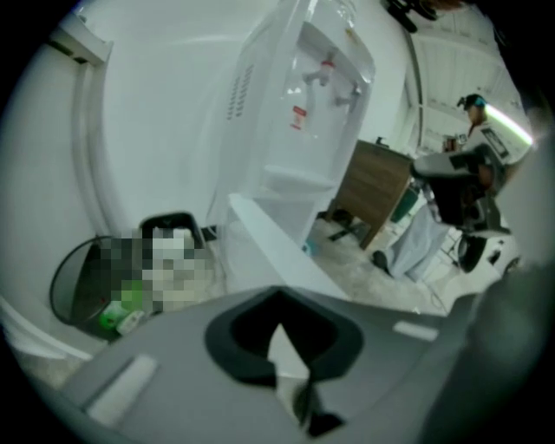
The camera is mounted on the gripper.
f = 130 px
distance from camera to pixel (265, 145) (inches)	7.7
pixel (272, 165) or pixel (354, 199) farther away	pixel (354, 199)
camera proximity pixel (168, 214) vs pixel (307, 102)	pixel (307, 102)
